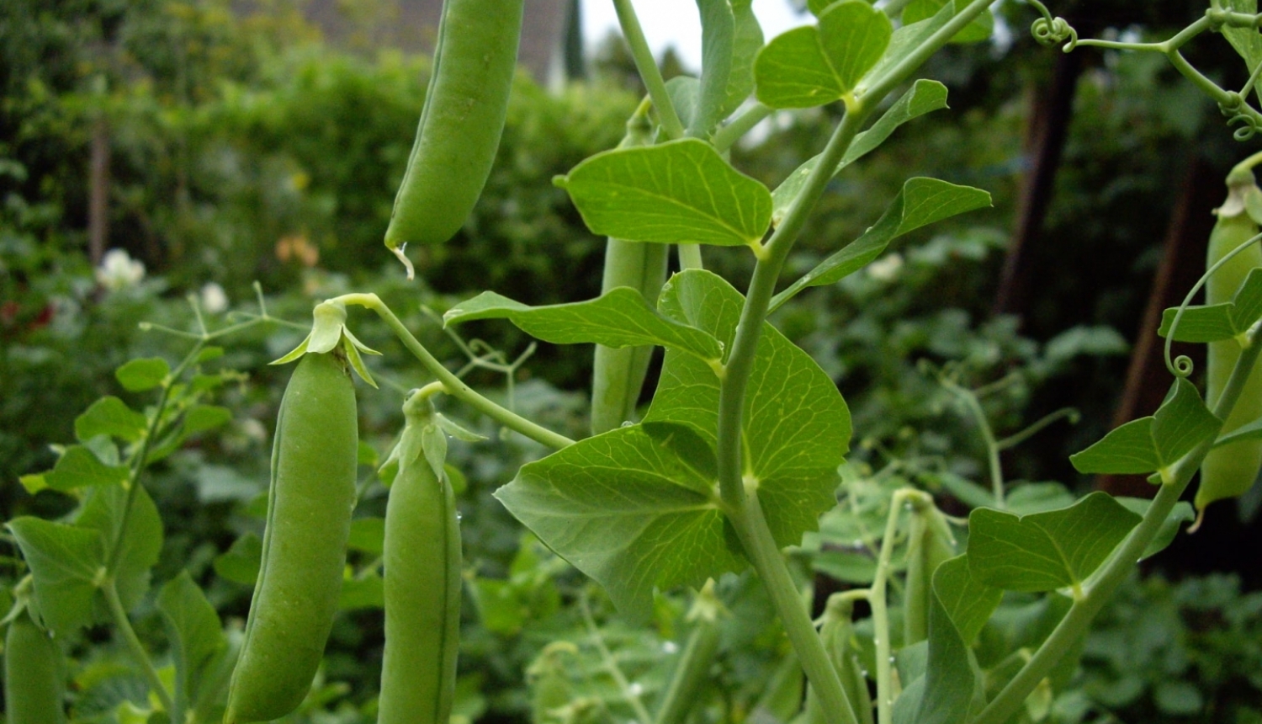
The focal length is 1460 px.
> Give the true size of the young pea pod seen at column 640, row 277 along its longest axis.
0.080 metres
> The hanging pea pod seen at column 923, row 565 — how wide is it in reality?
0.012 metres
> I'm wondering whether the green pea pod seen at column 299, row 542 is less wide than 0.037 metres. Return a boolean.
true
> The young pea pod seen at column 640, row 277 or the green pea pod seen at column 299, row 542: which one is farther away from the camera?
the young pea pod
